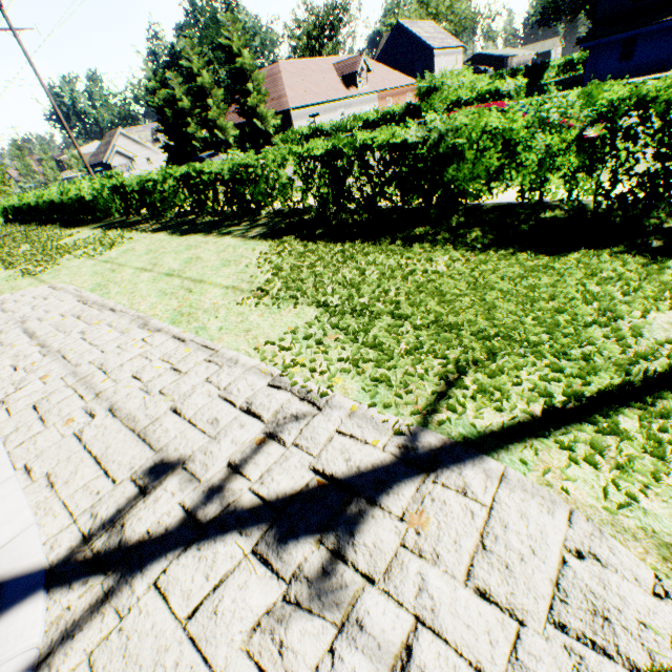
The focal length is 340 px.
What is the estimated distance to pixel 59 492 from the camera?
9.77 ft

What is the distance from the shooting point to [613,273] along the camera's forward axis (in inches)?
158

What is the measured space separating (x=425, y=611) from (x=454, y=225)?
250 inches

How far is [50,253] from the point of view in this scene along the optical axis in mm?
12898

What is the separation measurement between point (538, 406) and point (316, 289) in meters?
3.52

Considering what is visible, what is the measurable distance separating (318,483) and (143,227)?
49.1ft

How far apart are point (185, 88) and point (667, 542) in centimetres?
4606

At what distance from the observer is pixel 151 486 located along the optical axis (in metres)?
2.83

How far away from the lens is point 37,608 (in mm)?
2162

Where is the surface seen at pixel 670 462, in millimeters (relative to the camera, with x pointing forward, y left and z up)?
(2164, -2154, -815)

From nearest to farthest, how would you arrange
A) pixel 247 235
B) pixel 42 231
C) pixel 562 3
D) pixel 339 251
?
pixel 339 251 < pixel 247 235 < pixel 42 231 < pixel 562 3

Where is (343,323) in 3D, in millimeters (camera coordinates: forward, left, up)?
(4375, -103, 157)

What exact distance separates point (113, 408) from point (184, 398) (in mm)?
871

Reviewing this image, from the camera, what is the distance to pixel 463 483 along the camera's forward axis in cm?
232

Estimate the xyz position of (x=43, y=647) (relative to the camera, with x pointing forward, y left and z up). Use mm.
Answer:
(2010, 1749, -1862)

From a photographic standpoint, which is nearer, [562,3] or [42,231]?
[42,231]

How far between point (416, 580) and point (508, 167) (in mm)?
6218

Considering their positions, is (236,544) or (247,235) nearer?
(236,544)

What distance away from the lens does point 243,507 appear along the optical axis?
8.21 feet

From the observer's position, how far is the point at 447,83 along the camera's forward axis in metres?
21.9

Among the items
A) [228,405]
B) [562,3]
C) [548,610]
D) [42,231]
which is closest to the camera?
[548,610]

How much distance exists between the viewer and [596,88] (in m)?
4.59

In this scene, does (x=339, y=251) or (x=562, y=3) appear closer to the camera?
(x=339, y=251)
